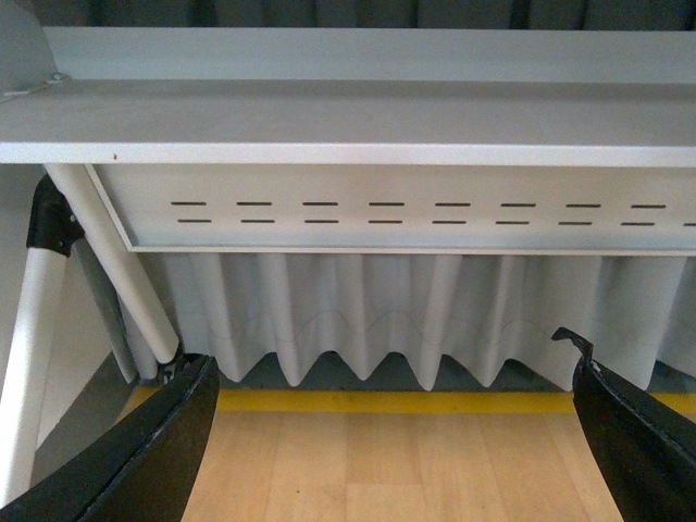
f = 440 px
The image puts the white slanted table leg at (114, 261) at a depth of 564 millimeters.
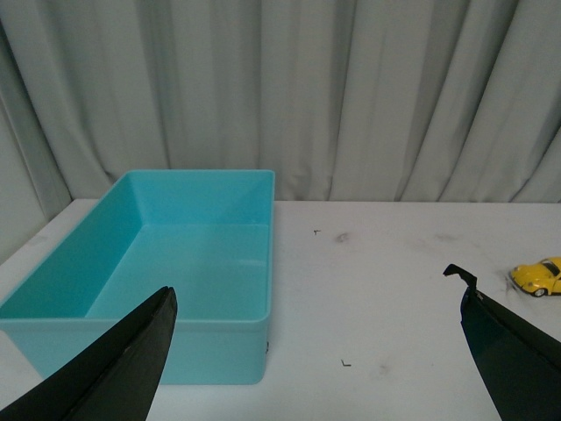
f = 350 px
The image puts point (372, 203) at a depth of 701 millimeters.
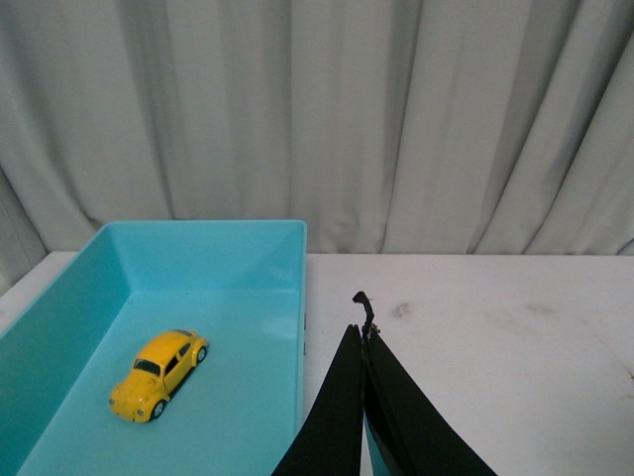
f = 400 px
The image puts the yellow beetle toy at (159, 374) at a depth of 362 millimeters.
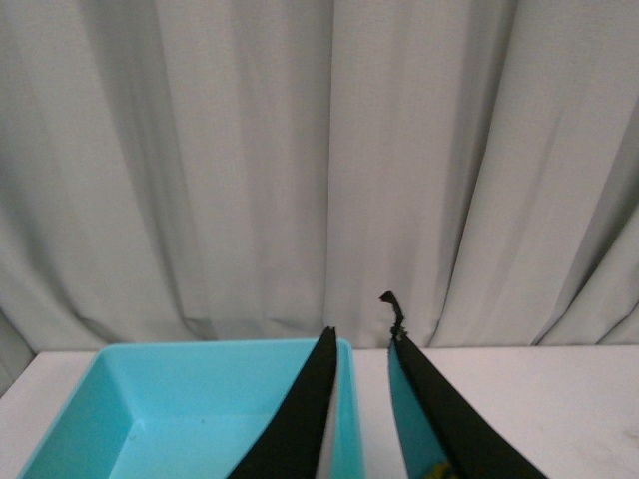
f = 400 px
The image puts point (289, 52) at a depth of 306 millimeters.
